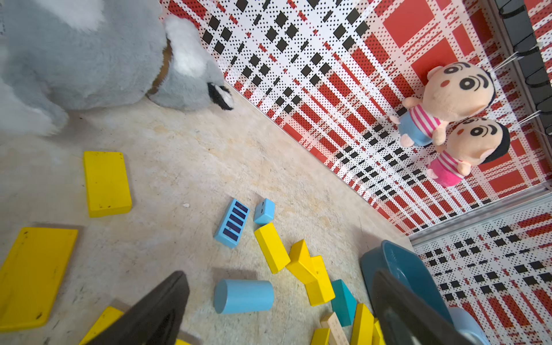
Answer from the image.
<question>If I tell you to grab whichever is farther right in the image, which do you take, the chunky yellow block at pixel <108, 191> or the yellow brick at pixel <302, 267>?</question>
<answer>the yellow brick</answer>
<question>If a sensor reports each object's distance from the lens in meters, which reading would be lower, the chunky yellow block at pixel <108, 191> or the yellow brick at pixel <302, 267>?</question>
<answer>the chunky yellow block</answer>
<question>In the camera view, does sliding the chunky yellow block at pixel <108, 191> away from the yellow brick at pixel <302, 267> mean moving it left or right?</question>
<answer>left</answer>
